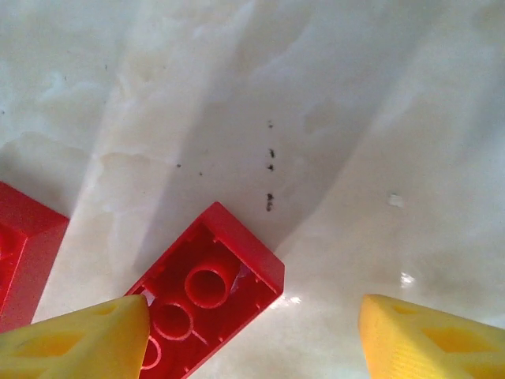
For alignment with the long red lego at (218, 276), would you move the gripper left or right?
Left.

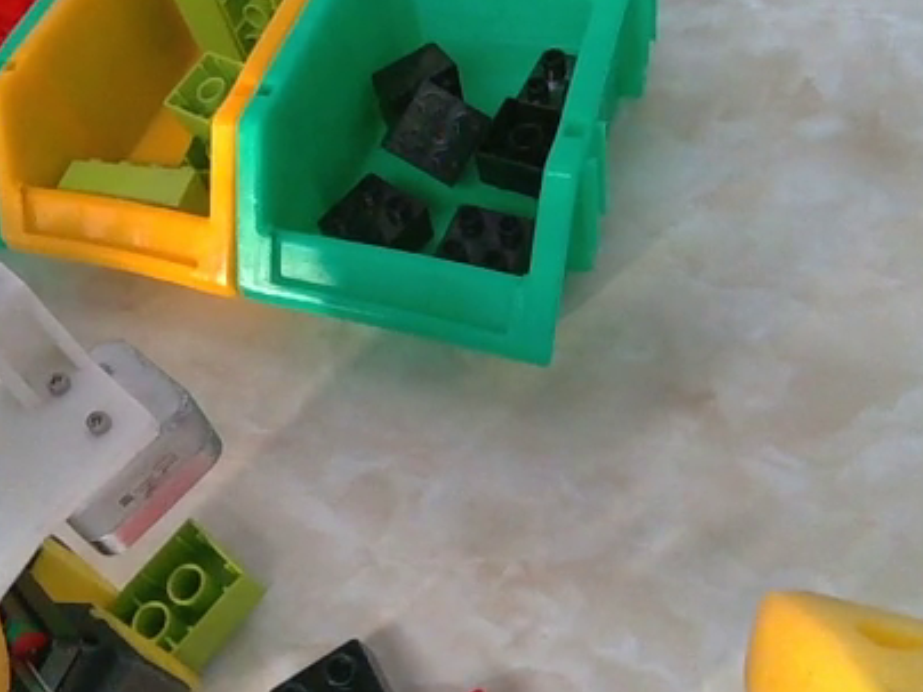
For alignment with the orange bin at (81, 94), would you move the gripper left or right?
Left.

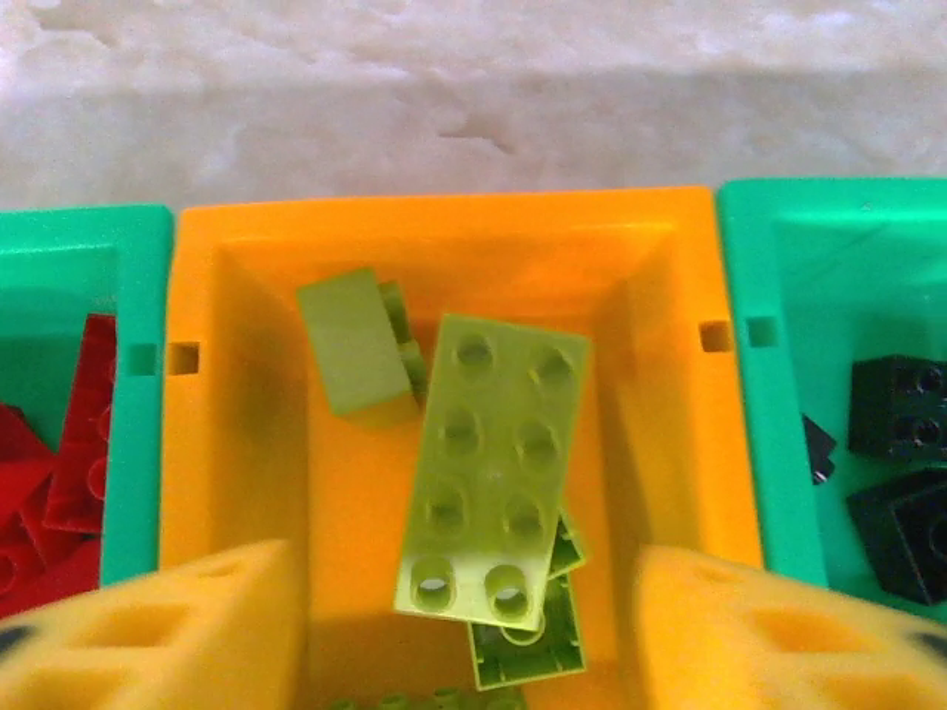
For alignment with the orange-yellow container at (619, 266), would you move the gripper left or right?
Right.

